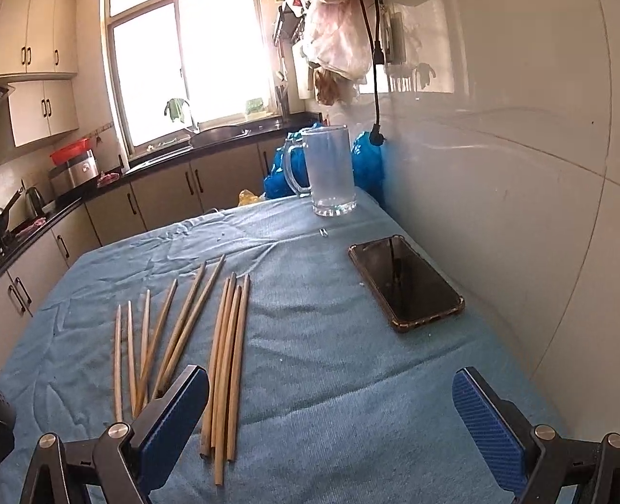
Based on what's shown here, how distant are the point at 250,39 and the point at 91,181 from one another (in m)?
1.384

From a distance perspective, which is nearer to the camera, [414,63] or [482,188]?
[482,188]

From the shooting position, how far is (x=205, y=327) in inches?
11.99

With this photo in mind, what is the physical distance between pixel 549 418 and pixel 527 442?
0.548 feet

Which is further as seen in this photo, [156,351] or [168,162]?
[168,162]

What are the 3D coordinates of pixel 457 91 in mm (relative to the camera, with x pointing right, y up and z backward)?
(216, 252, -362)

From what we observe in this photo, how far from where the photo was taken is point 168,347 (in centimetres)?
27.3

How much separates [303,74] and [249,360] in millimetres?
1622

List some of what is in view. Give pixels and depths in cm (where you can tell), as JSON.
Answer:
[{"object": "clear glass mug", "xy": [329, 170]}, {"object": "smaller group", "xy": [226, 364], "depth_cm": 24.7}, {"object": "black smartphone", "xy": [406, 283], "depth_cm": 30.5}]

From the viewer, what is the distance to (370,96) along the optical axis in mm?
694

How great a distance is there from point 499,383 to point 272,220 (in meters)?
0.447

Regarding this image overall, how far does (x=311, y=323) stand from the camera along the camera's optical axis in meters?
0.287

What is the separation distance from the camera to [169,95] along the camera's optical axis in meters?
1.753

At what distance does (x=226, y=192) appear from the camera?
1.518 metres

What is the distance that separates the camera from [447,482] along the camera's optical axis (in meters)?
0.127

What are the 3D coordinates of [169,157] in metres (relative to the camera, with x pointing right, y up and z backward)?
(-0.762, 0.528, -1.421)

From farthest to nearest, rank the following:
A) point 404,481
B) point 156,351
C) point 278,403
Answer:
1. point 156,351
2. point 278,403
3. point 404,481

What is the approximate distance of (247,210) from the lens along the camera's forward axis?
0.604 metres
